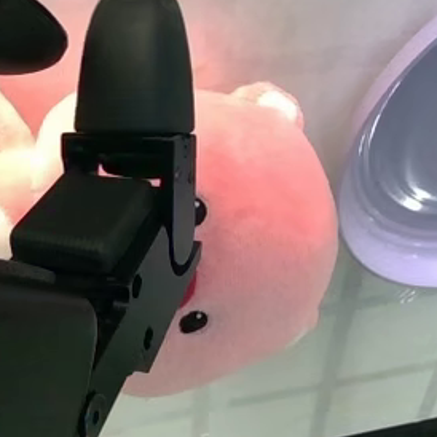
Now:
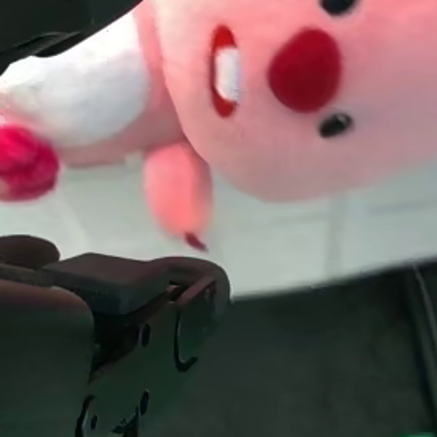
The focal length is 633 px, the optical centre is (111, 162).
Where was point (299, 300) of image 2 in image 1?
out of view
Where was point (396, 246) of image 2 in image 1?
out of view
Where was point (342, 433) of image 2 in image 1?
out of view
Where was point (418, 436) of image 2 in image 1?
out of view
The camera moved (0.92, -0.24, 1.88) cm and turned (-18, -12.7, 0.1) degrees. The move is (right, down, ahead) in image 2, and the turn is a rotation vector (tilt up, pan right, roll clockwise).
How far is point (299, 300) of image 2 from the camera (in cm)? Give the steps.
In image 1: out of view, so can't triangulate
Depth ≈ 84.9 cm
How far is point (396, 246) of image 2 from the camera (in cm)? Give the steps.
In image 1: out of view, so can't triangulate
Depth ≈ 44.8 cm
